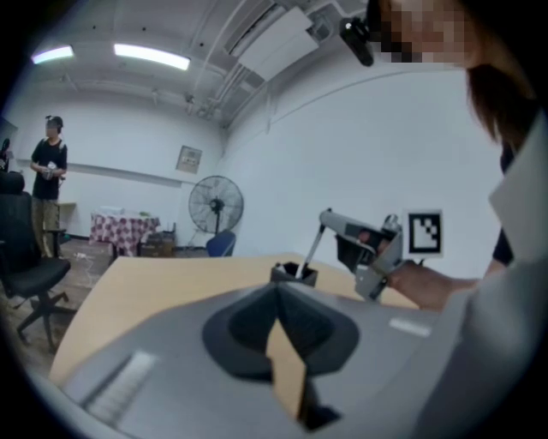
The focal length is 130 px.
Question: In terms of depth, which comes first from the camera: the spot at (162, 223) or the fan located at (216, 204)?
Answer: The fan located at (216, 204).

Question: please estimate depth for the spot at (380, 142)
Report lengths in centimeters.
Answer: 56.2 centimeters.

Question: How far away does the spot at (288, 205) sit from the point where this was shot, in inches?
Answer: 41.3 inches.

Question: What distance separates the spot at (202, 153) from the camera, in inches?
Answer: 96.1 inches.

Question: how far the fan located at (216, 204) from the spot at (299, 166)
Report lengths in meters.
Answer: 1.139 meters.

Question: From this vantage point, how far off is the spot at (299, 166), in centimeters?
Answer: 100.7 centimeters.

